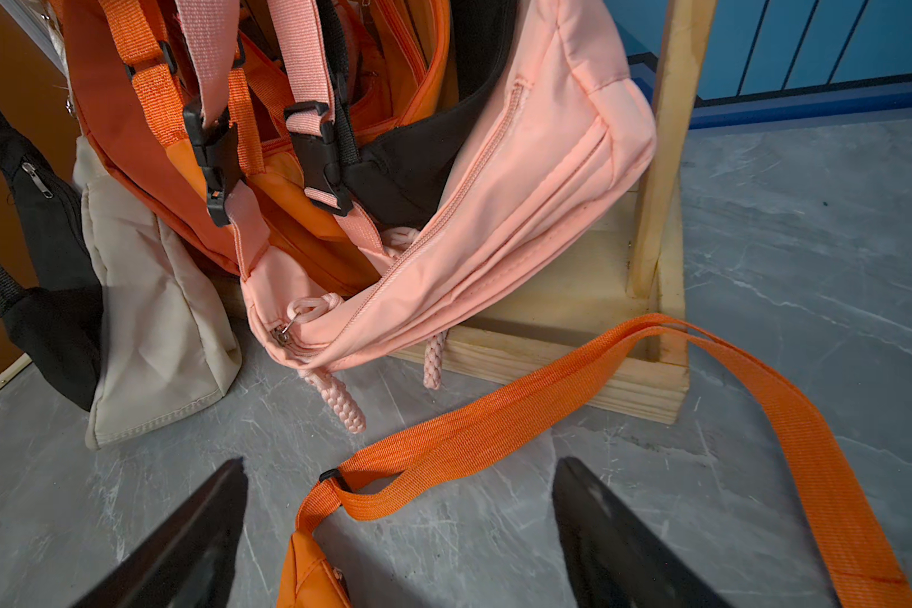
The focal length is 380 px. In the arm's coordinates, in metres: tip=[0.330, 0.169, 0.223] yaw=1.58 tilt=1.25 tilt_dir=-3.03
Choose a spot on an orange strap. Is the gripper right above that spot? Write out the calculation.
Orange strap: at (485, 430)
Spot straight below the gripper: (507, 587)
Error right in the picture ≈ 0.004 m
Error up in the picture ≈ 0.078 m
Picture right, in the arm's axes = (cos(yaw), sin(yaw)) = (cos(1.58), sin(1.58)) = (-0.009, 1.000)
Picture up, in the arm's axes = (-sin(yaw), cos(yaw)) = (-1.000, -0.009)
Move = error right × picture right + error up × picture up = 0.004 × (-0.009, 1.000) + 0.078 × (-1.000, -0.009) = (-0.078, 0.003) m
New position = tip + move = (0.330, 0.169) + (-0.078, 0.003) = (0.252, 0.172) m
Distance to move = √((-0.078)² + 0.003²) = 0.078 m
Lined up (within 0.02 m)? 0.078 ≥ 0.02, so no
